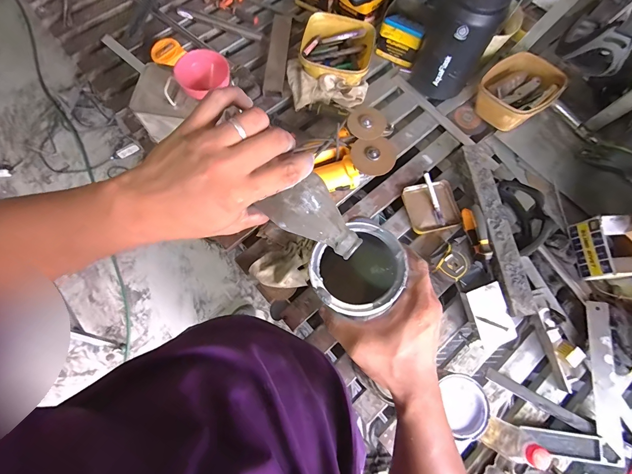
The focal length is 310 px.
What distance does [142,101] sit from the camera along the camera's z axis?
532 mm

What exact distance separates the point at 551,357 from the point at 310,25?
931 millimetres

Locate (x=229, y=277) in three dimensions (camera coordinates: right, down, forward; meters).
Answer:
(-0.421, 0.198, 1.536)

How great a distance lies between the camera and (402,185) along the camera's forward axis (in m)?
0.76

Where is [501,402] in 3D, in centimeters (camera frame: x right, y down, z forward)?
(37.1, 33.0, 62.9)

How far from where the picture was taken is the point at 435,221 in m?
0.72

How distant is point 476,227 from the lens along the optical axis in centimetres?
68.3

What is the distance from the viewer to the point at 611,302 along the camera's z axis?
2.223ft

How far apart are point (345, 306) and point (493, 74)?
777mm

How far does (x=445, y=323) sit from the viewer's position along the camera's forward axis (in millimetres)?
676

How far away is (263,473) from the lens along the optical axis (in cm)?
26.1

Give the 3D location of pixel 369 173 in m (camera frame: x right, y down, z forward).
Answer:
(0.117, -0.138, 0.684)

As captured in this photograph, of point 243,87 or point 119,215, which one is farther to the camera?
point 243,87

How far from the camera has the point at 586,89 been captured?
33.97 inches

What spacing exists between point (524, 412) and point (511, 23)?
91.0 centimetres

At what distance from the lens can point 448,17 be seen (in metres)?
0.65

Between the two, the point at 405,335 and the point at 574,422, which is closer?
the point at 405,335

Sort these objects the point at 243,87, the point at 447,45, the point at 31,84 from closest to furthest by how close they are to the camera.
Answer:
the point at 447,45, the point at 243,87, the point at 31,84

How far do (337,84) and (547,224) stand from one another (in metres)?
0.56

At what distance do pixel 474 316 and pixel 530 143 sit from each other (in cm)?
47.8

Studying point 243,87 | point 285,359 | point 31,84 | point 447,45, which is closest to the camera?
point 285,359

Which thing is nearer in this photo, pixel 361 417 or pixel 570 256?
pixel 361 417
